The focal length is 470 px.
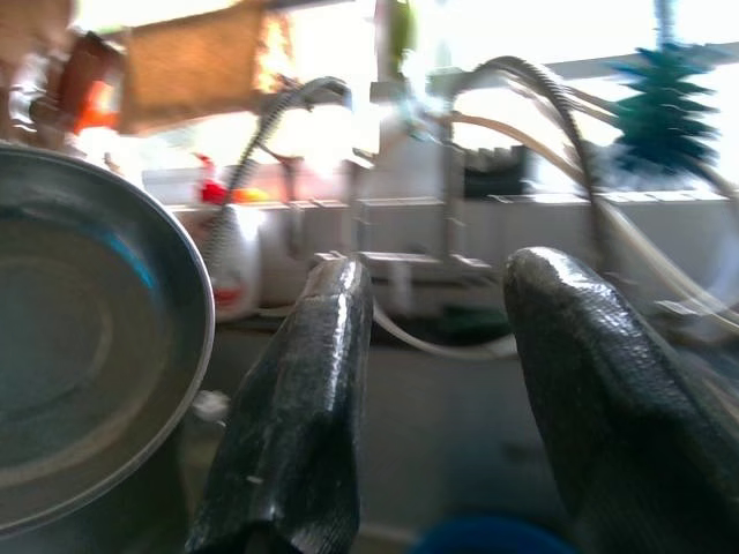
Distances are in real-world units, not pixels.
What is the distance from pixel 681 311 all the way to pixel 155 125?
1.956 feet

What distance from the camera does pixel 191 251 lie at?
0.246 metres

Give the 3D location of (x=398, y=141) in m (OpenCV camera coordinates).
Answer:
(0.031, -0.128, 0.454)

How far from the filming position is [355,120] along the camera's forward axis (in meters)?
0.454

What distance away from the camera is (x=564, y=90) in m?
0.298

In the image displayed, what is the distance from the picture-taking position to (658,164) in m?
0.266

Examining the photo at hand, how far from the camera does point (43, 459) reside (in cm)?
20.7

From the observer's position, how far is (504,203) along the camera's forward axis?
17.97 inches

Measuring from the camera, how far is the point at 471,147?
46.2 centimetres

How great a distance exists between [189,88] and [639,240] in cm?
52.3

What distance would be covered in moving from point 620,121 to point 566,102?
0.115ft

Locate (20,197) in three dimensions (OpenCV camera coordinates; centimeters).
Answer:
(-17.9, -3.7, 23.5)

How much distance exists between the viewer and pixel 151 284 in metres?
0.249

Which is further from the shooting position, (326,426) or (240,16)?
(240,16)

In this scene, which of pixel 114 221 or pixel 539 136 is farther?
pixel 539 136

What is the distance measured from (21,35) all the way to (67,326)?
47.1 centimetres

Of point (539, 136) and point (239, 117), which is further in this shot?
point (239, 117)

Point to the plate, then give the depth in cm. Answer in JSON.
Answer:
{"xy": [81, 347], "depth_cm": 23.3}
